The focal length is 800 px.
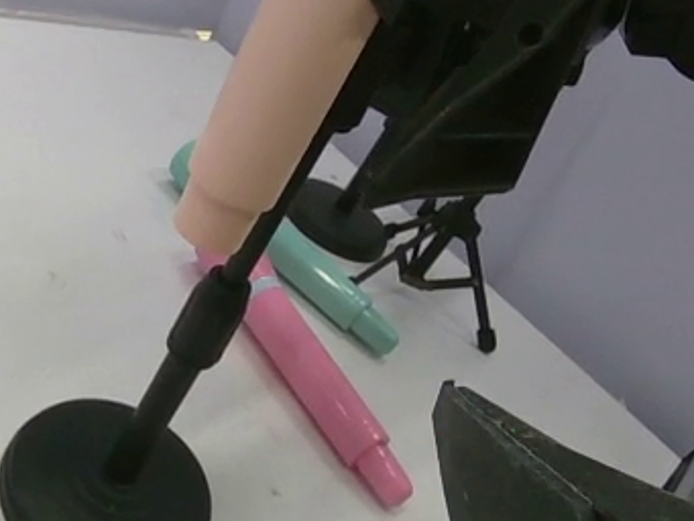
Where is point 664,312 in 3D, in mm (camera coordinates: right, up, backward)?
(305, -52, -815)

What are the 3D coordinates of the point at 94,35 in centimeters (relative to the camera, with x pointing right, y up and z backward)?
(-26.7, 23.8, -82.8)

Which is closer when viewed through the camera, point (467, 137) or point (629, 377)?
point (467, 137)

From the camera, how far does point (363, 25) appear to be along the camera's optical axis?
226 mm

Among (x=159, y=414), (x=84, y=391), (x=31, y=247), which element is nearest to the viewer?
(x=159, y=414)

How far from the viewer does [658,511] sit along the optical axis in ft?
0.297

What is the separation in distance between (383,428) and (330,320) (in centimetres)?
14.1

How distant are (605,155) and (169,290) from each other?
0.478m

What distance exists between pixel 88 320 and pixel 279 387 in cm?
13.6

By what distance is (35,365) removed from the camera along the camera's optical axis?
432 mm

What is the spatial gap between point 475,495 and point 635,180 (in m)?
0.741

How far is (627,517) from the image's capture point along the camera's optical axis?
88mm

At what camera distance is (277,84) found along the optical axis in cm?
22.8

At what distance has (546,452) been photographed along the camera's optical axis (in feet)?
0.365

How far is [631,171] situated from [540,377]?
22.4 centimetres

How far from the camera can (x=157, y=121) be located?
752 millimetres

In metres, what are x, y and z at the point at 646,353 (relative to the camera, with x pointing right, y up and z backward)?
(0.293, -0.093, -0.829)

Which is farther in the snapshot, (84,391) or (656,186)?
(656,186)

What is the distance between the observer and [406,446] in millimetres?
559

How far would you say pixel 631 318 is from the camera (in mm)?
831

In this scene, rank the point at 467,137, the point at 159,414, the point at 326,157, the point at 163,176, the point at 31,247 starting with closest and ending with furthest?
the point at 467,137 → the point at 159,414 → the point at 31,247 → the point at 163,176 → the point at 326,157

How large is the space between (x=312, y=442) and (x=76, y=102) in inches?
15.32

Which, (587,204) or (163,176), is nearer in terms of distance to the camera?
(163,176)
